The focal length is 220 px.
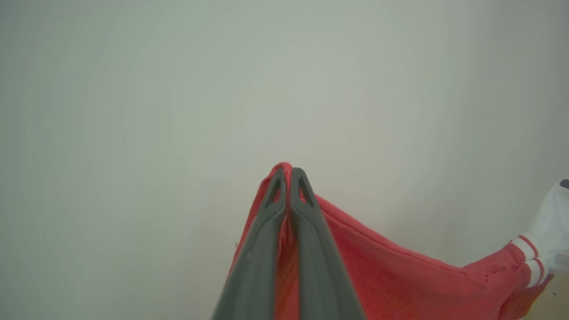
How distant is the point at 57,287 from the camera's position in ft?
0.738

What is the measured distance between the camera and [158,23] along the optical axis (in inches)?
12.41

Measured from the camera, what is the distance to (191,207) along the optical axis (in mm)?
271

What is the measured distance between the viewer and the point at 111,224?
0.233 m

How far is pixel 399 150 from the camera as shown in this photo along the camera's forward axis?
1.438ft

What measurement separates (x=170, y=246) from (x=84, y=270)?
0.094 m

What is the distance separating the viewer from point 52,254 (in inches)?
8.53

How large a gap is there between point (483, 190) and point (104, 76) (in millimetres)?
751

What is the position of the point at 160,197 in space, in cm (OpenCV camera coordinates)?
(-14.5, 3.1, 24.6)

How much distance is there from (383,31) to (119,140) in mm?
449

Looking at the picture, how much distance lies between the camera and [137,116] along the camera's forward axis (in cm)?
23.4

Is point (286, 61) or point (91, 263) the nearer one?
point (91, 263)

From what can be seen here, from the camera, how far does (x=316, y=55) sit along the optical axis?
35.1 centimetres

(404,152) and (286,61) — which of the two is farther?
(404,152)

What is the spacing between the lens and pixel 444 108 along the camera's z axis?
1.421ft

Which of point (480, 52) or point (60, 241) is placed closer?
point (60, 241)

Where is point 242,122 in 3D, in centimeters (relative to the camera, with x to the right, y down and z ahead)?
(-5.8, -6.5, 29.0)

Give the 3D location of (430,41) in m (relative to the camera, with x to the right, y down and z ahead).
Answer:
(0.281, -0.249, 0.404)

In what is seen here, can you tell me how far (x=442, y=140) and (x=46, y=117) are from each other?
63.7 cm

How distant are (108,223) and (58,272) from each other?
79 millimetres

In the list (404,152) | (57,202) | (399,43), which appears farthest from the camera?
(404,152)

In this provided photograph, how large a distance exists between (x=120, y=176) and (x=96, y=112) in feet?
0.282

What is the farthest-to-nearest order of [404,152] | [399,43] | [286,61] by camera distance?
[404,152], [399,43], [286,61]
